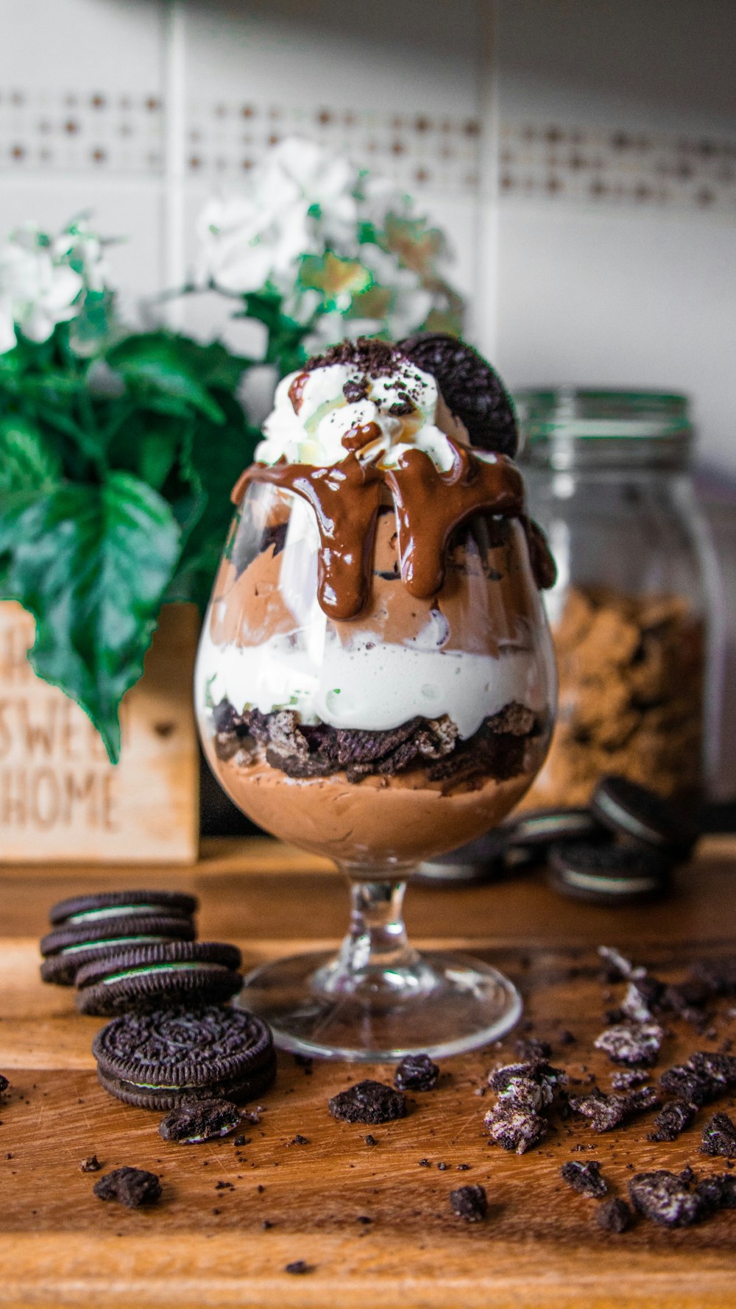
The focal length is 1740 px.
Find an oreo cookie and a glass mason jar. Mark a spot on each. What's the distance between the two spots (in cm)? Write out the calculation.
Oreo cookie: pixel (185, 1056), depth ≈ 40.5 cm
Glass mason jar: pixel (621, 588), depth ≈ 64.2 cm
Gap across the image ≈ 18.0 cm
Depth gap = 64.2 − 40.5 = 23.7 cm
Distance = √(gap across the image² + depth gap²) = √(18.0² + 23.7²) = 29.8 cm
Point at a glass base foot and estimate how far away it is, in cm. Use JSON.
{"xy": [383, 1006], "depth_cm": 45.7}
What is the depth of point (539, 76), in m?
0.670
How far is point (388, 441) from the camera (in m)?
0.415
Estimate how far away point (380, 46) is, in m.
0.661
